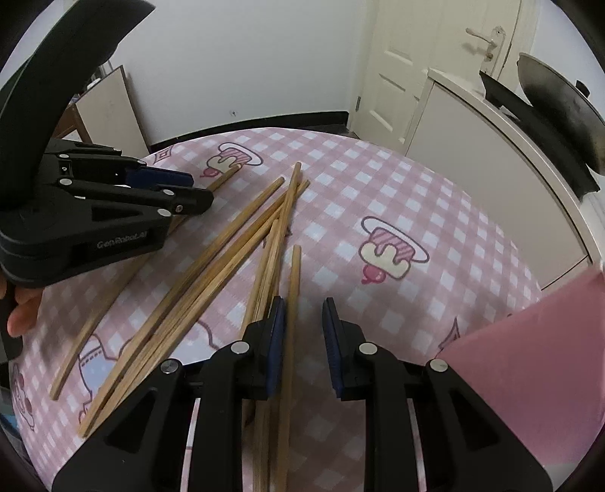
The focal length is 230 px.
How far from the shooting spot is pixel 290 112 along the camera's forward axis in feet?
4.423

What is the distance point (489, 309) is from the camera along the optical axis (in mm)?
127

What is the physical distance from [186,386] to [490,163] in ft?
1.354

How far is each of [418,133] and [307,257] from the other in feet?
1.324

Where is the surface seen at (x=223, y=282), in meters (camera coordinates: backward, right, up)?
(-0.130, -0.045, -0.020)

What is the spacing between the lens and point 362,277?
0.138m

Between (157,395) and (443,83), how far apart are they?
1.597 ft

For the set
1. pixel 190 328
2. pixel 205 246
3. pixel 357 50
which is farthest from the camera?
pixel 357 50

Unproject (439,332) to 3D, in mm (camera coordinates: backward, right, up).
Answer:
(-120, 86, -53)

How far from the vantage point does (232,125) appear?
4.243 ft

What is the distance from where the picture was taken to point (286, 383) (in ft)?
0.332

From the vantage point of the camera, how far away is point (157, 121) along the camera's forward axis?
1074 millimetres

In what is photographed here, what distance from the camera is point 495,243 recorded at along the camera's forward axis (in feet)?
0.522

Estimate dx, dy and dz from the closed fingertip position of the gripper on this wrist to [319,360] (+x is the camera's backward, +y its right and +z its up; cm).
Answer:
(1.8, 0.9, -2.2)

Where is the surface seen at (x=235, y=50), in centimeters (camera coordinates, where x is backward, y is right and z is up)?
(-88.4, -35.2, 105.1)

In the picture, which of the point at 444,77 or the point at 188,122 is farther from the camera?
the point at 188,122

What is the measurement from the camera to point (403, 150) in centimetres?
45.0

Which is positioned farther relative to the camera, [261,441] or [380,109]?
[380,109]

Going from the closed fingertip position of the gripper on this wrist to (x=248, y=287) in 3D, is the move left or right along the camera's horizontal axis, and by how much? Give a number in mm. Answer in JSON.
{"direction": "left", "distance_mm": 31}

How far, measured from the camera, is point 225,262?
136mm

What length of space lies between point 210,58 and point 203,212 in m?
1.292

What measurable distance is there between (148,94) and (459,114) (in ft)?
4.739

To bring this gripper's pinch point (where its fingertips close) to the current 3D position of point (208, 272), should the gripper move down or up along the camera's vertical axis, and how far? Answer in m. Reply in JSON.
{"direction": "up", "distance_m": 0.022}

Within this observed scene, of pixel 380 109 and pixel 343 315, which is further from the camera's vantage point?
pixel 380 109

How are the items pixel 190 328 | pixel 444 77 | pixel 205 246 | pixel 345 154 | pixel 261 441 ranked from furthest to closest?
pixel 444 77
pixel 345 154
pixel 205 246
pixel 190 328
pixel 261 441

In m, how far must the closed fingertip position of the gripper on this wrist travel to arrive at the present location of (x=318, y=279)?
0.021

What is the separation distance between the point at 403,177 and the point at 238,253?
156 millimetres
